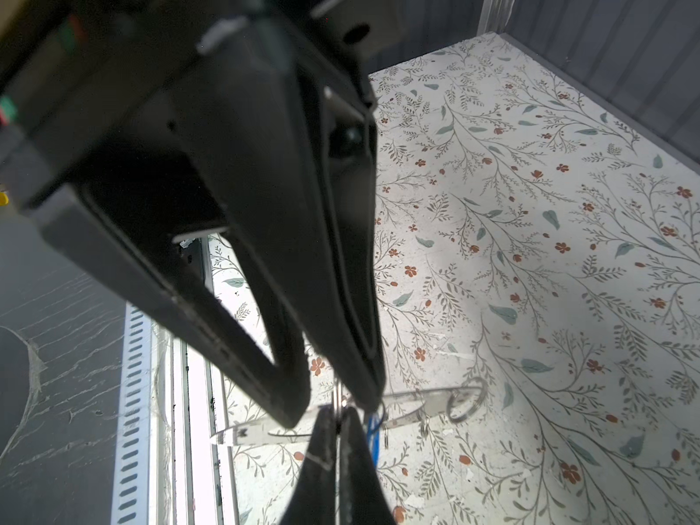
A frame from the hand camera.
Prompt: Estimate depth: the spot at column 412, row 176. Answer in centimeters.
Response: 48.8 centimeters

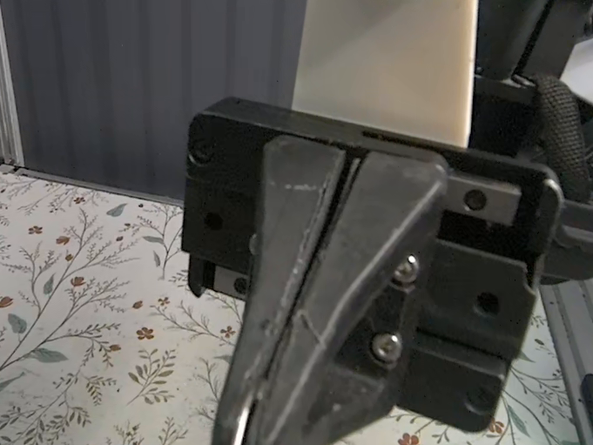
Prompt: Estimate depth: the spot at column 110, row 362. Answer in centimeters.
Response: 52.5 centimeters

